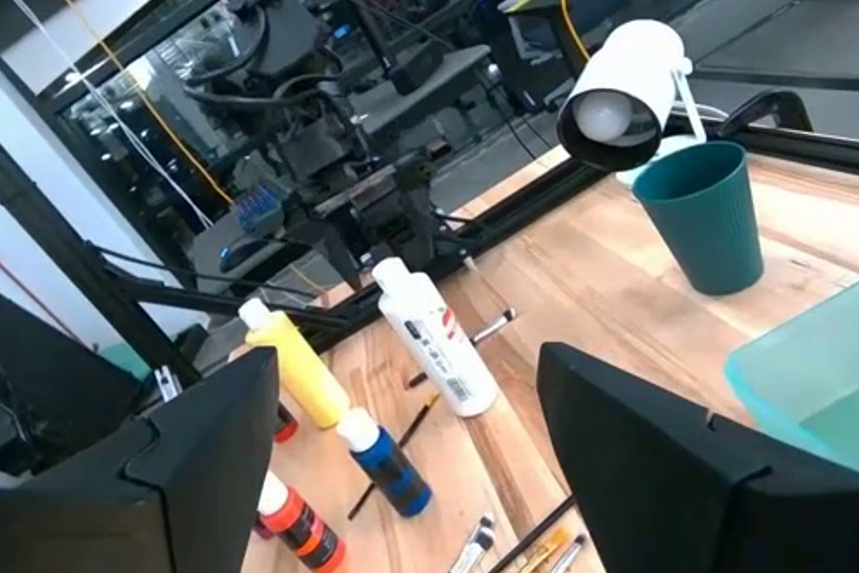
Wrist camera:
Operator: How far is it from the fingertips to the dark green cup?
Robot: 0.397 meters.
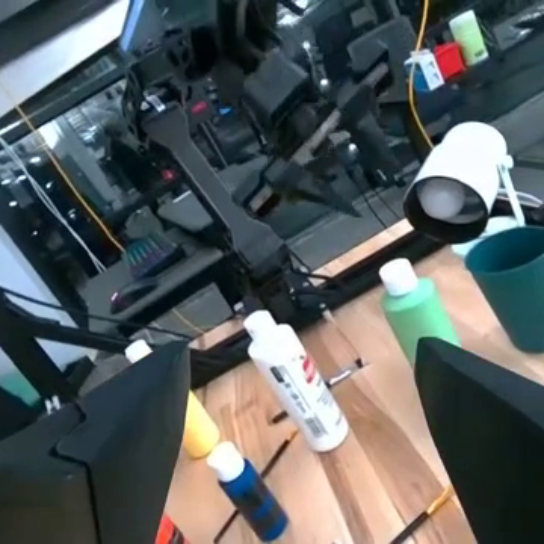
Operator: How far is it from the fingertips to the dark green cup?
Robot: 0.396 meters.
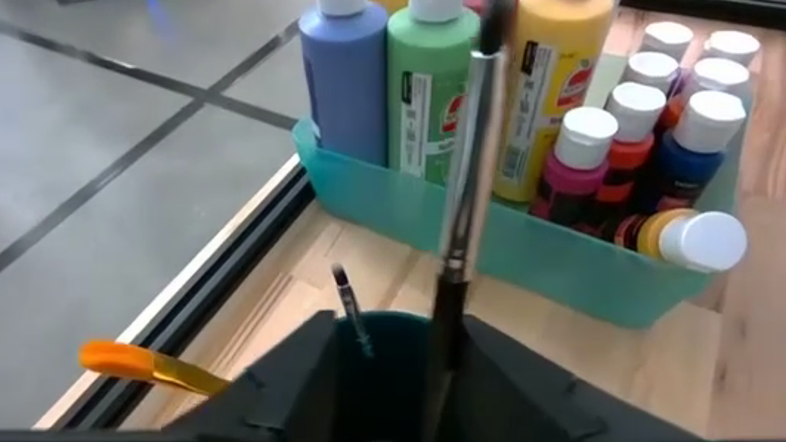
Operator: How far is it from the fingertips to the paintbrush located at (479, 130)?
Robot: 0.054 meters.
